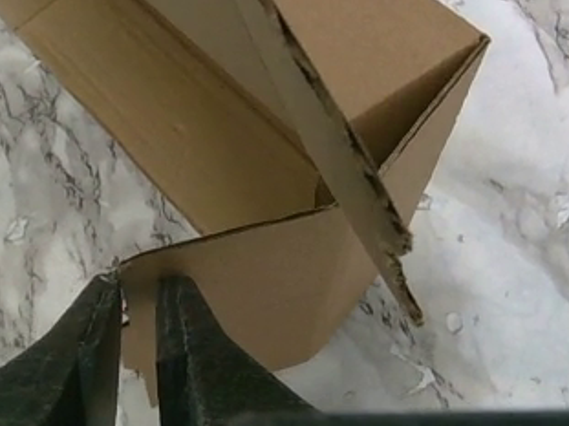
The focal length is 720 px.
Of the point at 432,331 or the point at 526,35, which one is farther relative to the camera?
the point at 526,35

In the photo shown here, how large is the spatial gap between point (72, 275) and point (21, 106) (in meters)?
0.079

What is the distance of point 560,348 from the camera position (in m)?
0.227

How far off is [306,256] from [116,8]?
0.174m

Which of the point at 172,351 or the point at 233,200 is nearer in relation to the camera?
the point at 172,351

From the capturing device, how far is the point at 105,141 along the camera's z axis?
27.1 centimetres

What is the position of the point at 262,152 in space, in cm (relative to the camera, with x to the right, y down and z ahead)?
(-0.8, -2.2, 25.9)

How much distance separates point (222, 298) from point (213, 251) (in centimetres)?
1.9

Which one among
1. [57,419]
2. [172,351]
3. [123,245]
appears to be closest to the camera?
[57,419]

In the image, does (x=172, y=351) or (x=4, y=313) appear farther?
(x=4, y=313)

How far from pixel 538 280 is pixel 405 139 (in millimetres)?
101

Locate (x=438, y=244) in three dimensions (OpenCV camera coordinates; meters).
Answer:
(0.049, 0.010, 0.243)

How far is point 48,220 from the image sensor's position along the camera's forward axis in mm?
260

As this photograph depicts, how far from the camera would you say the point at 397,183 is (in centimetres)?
16.9

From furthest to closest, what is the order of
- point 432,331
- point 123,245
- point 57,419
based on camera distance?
point 123,245 → point 432,331 → point 57,419

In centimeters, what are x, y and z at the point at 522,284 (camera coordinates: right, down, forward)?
(7.2, 2.2, 23.5)

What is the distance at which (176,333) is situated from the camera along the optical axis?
0.107 metres

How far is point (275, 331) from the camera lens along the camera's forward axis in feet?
0.652

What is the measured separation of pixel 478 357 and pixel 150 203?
0.393 ft

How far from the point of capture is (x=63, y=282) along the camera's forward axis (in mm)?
250

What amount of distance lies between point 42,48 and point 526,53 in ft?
0.611

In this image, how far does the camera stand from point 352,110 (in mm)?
153

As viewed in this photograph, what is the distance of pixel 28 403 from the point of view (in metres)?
0.079
